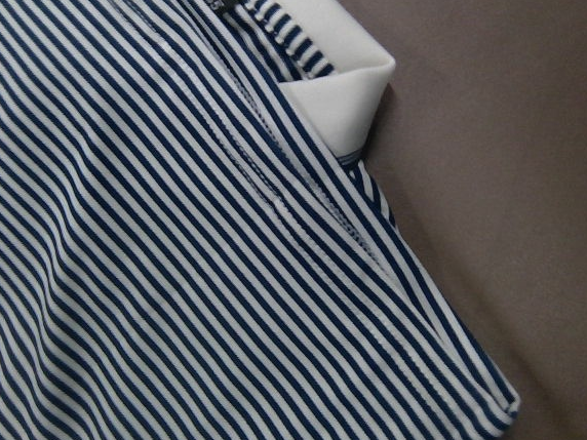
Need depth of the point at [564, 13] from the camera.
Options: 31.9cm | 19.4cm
19.4cm
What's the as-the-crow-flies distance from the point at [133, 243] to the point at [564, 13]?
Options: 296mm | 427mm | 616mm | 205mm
205mm
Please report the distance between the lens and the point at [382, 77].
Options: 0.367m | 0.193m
0.193m
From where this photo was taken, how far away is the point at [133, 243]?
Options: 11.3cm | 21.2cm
21.2cm
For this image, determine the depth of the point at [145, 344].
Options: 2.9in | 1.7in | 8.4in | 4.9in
8.4in
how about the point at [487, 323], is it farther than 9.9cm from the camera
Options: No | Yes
Yes
